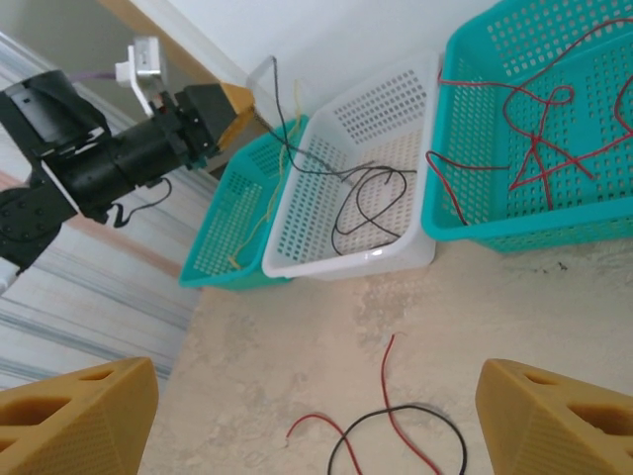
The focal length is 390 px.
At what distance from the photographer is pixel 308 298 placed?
640 mm

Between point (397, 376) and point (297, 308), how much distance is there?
0.23 m

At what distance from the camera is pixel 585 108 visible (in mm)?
458

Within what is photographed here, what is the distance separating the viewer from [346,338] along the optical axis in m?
0.54

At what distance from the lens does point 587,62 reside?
1.601 ft

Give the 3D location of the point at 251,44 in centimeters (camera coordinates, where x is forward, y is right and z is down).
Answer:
(74.6, -12.0, -36.7)

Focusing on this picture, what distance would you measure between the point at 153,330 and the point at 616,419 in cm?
93.5

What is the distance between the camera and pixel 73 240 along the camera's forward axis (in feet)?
2.64

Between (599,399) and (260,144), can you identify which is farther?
(260,144)

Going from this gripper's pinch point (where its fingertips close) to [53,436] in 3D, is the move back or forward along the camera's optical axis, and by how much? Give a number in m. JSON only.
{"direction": "back", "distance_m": 0.033}

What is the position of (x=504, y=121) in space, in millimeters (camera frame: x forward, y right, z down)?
(532, 262, -156)

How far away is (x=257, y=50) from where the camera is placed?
756 millimetres

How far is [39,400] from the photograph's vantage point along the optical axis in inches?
2.86

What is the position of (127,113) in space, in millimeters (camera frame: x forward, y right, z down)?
(910, -440, -286)

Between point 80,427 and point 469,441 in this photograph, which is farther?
point 469,441

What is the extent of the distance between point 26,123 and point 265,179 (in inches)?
23.94

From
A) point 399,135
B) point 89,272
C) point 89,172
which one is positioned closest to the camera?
point 89,172

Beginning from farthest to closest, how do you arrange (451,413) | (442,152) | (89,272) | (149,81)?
(89,272)
(442,152)
(451,413)
(149,81)

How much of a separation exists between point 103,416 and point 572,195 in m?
0.47

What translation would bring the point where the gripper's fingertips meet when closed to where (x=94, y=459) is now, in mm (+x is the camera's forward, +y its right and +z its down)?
(-23, -41, 7)

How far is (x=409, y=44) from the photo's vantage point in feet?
2.20

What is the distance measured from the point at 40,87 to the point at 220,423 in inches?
21.08

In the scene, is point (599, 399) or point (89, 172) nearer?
point (599, 399)

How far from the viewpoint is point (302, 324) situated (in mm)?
618

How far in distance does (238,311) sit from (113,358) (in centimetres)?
30.0

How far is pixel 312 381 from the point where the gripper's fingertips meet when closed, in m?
0.48

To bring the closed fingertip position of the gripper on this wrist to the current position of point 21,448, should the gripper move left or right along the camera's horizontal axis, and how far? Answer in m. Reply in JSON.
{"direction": "left", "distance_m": 0.044}
